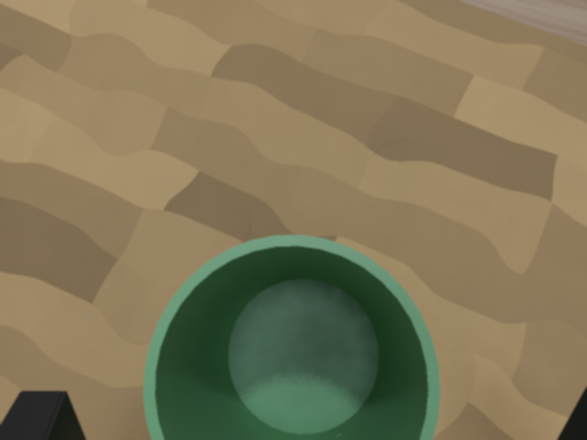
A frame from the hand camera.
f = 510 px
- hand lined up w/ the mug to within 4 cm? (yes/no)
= No
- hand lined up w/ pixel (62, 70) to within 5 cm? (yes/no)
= No
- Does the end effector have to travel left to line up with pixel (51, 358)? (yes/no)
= Yes
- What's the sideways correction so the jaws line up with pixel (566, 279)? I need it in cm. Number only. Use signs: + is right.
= 12.4
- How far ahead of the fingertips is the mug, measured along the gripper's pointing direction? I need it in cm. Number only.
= 9.0
